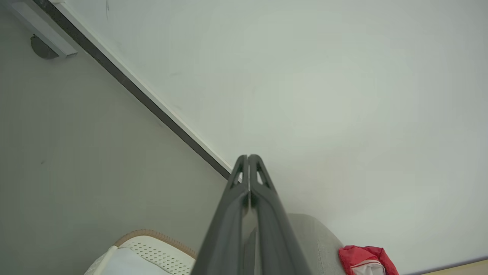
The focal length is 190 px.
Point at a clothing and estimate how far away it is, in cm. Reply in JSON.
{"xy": [364, 259], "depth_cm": 55.9}
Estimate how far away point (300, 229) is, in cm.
62.3
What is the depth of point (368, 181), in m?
0.834
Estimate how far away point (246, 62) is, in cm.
59.2
